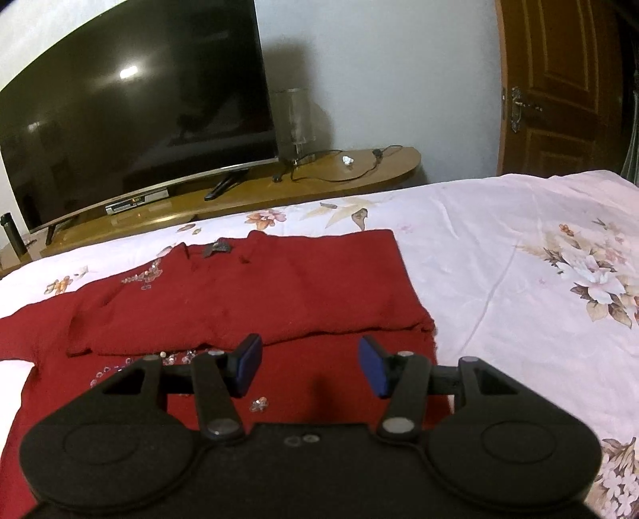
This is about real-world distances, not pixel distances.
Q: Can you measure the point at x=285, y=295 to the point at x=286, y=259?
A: 2.5 in
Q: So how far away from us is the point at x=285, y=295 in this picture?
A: 11.8 in
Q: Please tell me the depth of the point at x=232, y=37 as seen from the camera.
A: 24.7 in
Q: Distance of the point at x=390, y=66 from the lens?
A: 35.9 in
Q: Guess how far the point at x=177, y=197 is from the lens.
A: 35.7 in
